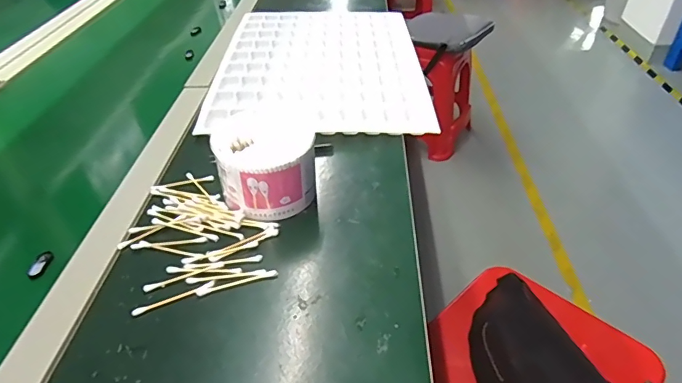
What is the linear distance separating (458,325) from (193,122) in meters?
0.50

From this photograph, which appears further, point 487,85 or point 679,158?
point 487,85

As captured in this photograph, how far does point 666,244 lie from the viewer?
5.025 ft

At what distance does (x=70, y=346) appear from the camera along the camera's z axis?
39.5 centimetres

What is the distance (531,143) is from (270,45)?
62.00 inches

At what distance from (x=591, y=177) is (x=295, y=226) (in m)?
1.73

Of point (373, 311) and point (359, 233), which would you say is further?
point (359, 233)

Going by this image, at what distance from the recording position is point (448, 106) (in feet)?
6.15

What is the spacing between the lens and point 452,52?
167.9 cm

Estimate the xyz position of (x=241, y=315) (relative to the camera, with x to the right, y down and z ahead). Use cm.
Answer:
(-8.7, 10.9, 41.0)

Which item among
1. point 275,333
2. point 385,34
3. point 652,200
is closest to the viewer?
point 275,333

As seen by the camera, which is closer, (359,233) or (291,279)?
(291,279)

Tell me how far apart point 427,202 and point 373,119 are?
1110mm

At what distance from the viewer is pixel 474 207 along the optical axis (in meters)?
1.79

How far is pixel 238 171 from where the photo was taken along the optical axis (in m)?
0.47

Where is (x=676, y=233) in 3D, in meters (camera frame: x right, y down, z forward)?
(1.141, 0.143, 1.569)

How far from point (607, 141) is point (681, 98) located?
72.7cm

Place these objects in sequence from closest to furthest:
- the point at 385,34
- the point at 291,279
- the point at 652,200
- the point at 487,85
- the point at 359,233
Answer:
1. the point at 291,279
2. the point at 359,233
3. the point at 385,34
4. the point at 652,200
5. the point at 487,85

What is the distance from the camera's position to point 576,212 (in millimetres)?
1585

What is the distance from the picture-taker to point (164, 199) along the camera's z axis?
0.53 m

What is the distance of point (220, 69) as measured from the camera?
0.77m

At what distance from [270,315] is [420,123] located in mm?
355

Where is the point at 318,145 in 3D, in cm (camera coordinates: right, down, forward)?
(-3.0, -6.0, 61.4)
